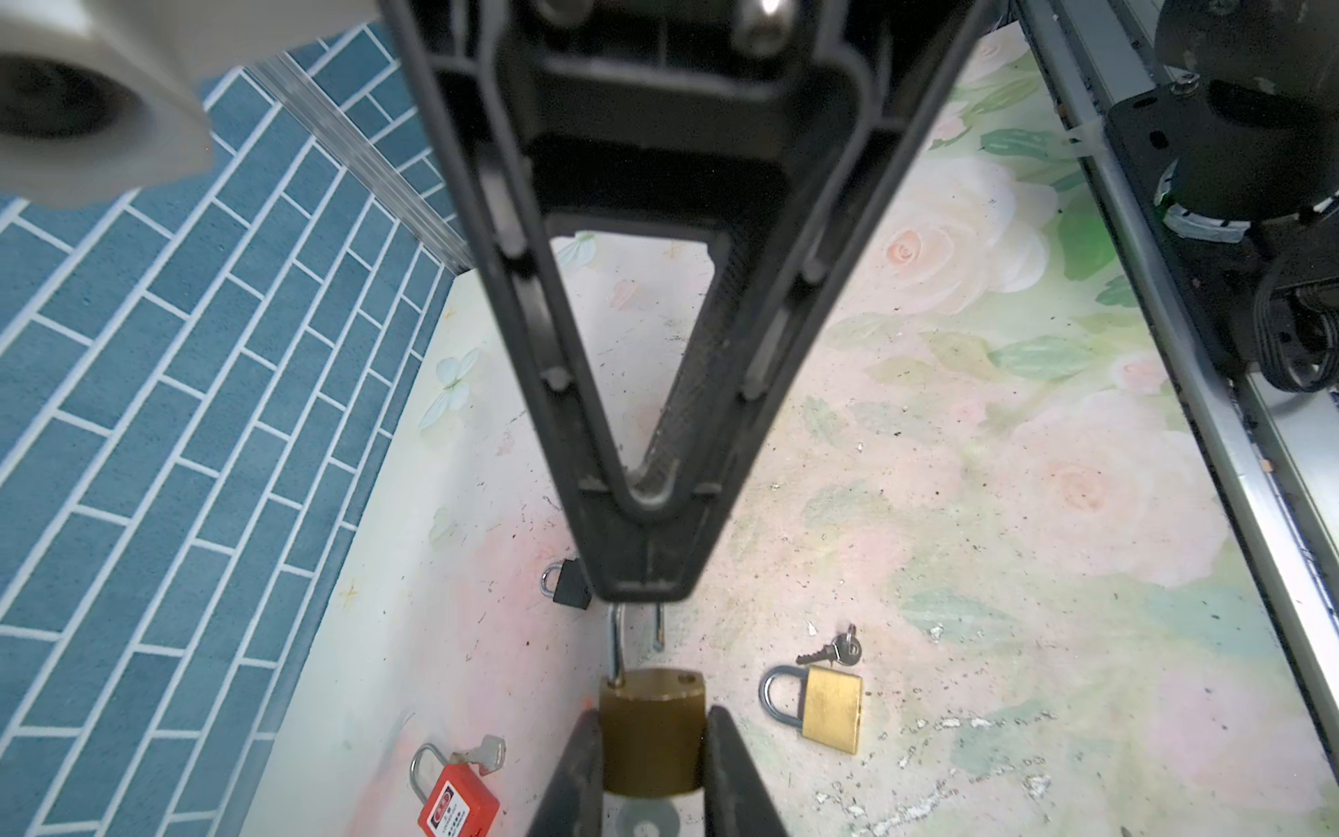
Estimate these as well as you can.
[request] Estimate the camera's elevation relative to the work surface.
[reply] 0.30m.
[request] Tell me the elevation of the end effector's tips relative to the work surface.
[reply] 0.20m.
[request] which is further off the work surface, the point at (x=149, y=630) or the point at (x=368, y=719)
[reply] The point at (x=149, y=630).
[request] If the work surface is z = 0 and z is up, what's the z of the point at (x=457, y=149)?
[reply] 0.28m.
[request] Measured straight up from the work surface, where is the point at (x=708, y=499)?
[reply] 0.24m.
